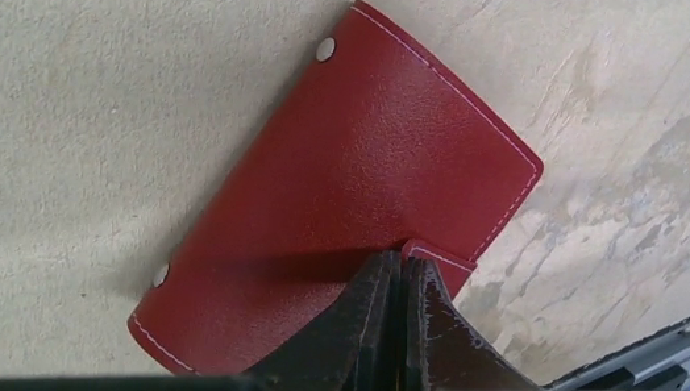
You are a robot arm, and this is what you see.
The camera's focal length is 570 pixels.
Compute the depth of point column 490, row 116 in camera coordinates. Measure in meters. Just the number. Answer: 0.142
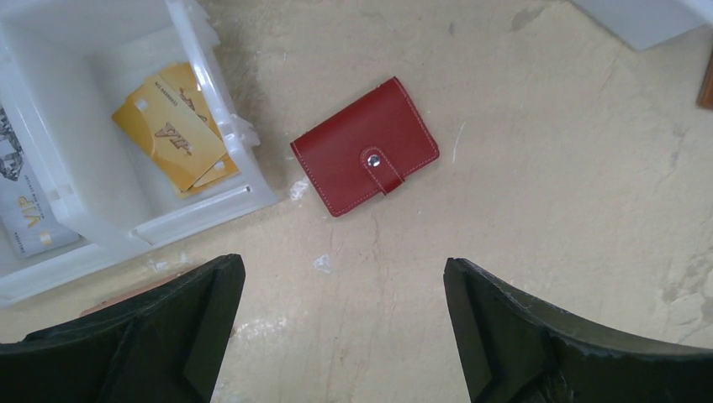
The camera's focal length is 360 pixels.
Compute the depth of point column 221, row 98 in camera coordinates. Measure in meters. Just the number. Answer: 0.236
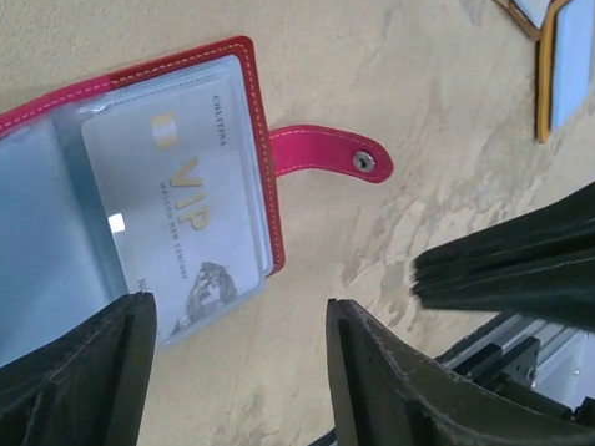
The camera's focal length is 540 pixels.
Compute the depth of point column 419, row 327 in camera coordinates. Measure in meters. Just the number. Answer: 0.375
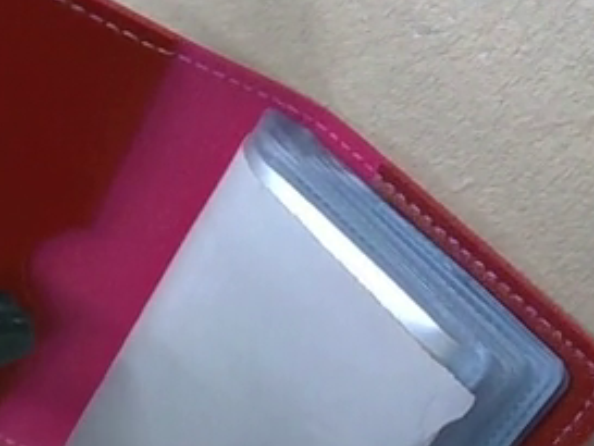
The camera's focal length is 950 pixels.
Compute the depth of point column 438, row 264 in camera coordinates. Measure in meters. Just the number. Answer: 0.158
